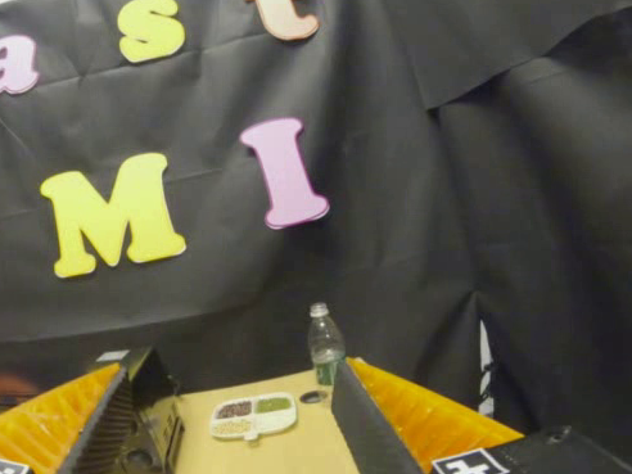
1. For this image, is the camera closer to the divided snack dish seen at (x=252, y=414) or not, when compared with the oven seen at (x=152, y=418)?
no
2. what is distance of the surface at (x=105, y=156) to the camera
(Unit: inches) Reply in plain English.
The surface at (x=105, y=156) sits 37.3 in from the camera.
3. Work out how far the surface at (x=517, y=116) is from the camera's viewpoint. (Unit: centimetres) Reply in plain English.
The surface at (x=517, y=116) lies at roughly 77.3 cm from the camera.
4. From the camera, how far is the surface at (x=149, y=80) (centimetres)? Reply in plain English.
Looking through the camera, the surface at (x=149, y=80) is about 97.8 cm away.
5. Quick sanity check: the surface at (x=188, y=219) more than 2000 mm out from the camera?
no
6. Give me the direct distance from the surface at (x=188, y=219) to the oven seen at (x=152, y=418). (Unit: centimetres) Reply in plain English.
Measured in 3D, the distance from the surface at (x=188, y=219) to the oven seen at (x=152, y=418) is 58.9 cm.
